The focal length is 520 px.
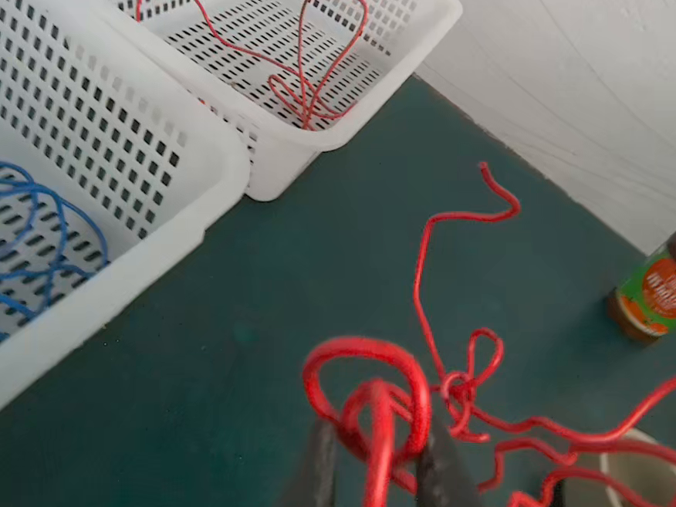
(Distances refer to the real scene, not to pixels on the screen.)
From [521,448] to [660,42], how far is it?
1.340ft

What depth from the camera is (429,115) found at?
22.23 inches

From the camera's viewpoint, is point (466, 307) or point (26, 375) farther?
point (466, 307)

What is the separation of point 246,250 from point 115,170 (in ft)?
0.331

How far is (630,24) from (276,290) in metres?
0.449

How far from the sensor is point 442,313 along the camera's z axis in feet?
1.345

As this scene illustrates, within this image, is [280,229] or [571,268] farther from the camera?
[571,268]

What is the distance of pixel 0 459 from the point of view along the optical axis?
0.886ft

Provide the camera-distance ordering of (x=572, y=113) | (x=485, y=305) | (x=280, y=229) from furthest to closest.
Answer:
(x=572, y=113) > (x=485, y=305) > (x=280, y=229)

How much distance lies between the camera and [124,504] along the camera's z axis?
27.8cm

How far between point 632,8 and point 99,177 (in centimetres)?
52.0

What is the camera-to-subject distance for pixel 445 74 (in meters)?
0.652

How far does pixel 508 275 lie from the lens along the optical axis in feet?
1.507

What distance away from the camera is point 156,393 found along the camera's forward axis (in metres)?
0.309

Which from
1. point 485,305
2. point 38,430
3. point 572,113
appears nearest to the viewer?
point 38,430

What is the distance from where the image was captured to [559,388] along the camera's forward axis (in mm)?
409

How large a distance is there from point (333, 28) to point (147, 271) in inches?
17.43

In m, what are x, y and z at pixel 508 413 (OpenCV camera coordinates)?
(0.121, 0.101, 0.380)

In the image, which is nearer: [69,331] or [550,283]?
[69,331]

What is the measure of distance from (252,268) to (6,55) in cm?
20.2

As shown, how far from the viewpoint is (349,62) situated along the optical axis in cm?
55.9

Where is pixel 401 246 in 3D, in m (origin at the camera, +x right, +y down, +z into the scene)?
(0.054, -0.008, 0.435)

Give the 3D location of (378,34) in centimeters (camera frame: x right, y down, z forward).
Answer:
(4.8, -23.8, 57.0)
